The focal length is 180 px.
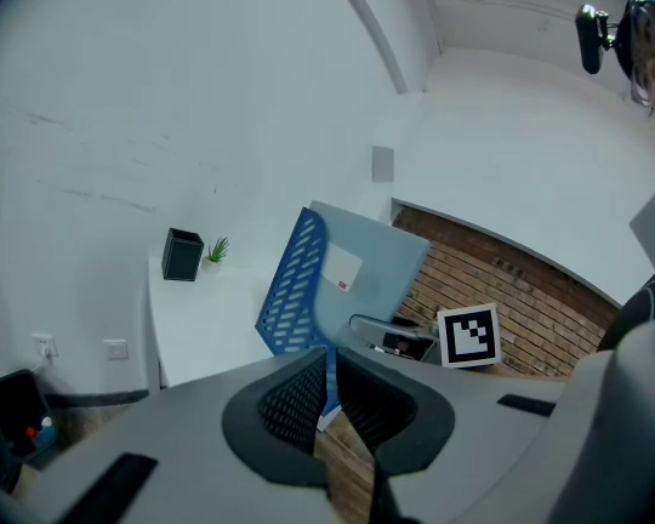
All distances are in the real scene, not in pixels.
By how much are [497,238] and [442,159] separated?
564 millimetres

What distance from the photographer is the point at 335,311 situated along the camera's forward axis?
0.28 metres

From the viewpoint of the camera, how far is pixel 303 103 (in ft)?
1.86

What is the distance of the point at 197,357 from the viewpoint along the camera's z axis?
0.26 m

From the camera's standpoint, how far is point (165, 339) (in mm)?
251

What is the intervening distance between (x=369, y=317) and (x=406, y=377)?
18.5 centimetres

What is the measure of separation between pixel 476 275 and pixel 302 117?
1.19 metres

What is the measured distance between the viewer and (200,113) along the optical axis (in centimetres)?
36.6

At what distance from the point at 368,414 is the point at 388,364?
2.9 cm

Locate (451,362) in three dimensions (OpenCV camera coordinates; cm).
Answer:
(12.6, 10.2, 15.2)

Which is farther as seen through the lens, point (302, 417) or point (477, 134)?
point (477, 134)

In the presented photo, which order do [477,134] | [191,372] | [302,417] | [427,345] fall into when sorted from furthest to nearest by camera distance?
[477,134] → [191,372] → [427,345] → [302,417]

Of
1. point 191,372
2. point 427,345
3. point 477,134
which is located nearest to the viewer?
point 427,345

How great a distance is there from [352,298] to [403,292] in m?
0.07

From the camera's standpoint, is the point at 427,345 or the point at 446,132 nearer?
the point at 427,345

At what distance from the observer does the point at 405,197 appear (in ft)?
3.40

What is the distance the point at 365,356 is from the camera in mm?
90

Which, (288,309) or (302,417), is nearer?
(302,417)

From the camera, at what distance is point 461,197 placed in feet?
2.83

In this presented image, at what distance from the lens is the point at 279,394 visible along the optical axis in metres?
0.06

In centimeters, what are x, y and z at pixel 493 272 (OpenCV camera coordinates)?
(95.0, 6.2, 84.0)

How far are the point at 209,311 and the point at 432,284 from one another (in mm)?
1128

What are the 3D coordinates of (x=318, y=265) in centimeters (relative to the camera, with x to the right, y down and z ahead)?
(-1.6, 0.5, 31.5)
